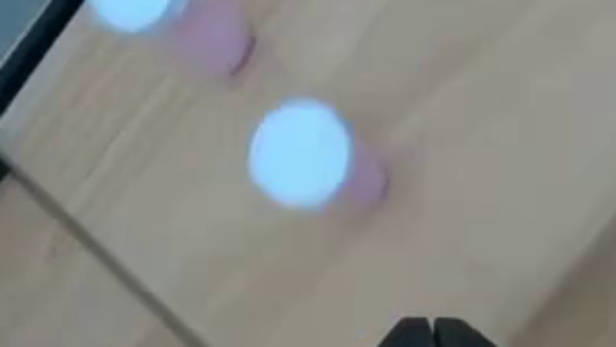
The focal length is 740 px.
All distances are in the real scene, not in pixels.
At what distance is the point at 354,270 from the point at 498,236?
1.93 inches

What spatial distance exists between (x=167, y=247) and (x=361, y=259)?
2.81 inches

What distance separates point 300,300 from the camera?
0.823ft

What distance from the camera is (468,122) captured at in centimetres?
24.1

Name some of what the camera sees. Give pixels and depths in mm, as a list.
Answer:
- low light-wood shelf board [582,90]: 231 mm

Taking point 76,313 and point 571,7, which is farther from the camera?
point 76,313

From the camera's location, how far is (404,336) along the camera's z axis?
0.10 meters

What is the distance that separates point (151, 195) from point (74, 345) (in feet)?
0.32

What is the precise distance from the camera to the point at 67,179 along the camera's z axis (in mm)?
283

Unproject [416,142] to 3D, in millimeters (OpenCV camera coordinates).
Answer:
(36, -10, 245)

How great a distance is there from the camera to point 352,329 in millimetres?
245

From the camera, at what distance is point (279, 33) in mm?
263

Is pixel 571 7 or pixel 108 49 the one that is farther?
pixel 108 49

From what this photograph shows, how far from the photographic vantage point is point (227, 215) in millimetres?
262

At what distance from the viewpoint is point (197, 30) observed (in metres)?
0.23

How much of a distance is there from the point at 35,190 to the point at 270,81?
0.10 metres

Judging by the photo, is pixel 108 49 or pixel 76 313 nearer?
pixel 108 49

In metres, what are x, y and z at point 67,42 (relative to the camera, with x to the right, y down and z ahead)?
(-0.089, -0.048, 0.287)
